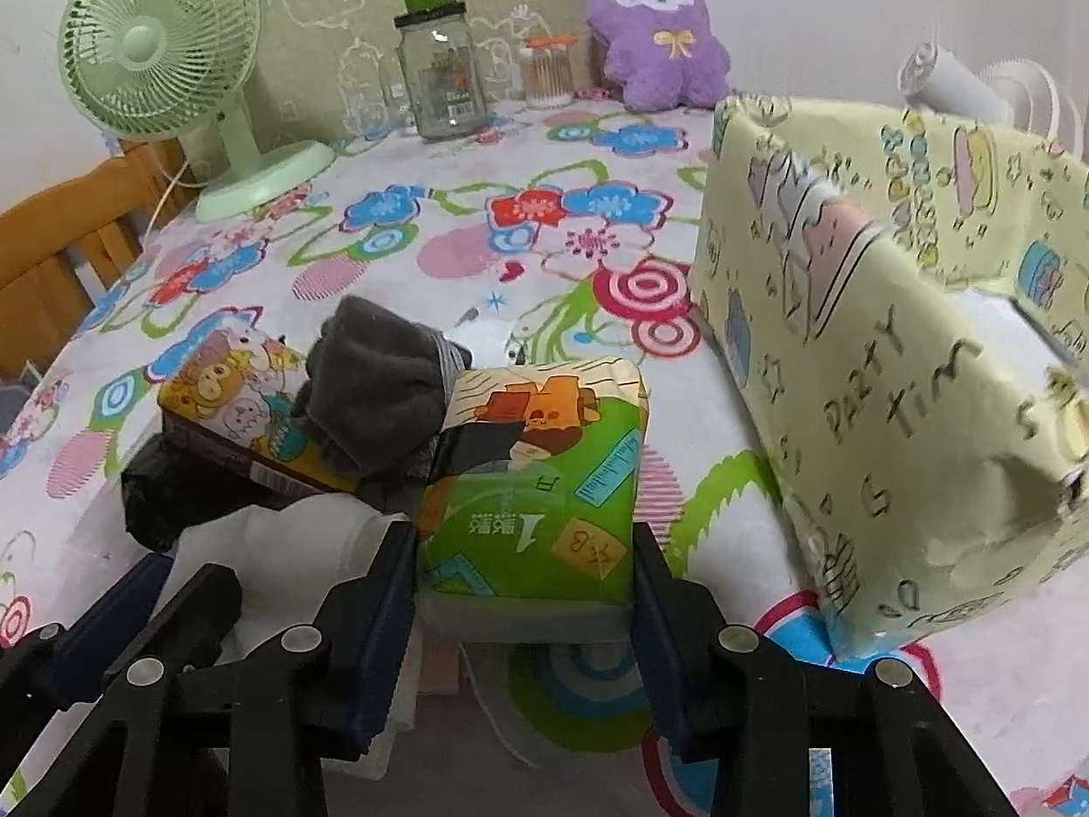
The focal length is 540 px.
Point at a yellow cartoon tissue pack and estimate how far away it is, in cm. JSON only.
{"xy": [525, 518], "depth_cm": 11.2}
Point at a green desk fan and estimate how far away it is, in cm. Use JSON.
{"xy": [157, 38], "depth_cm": 30.1}
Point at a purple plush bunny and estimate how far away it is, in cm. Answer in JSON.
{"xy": [665, 54], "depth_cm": 44.0}
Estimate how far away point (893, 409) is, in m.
0.082
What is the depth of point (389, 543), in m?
0.109
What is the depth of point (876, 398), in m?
0.088
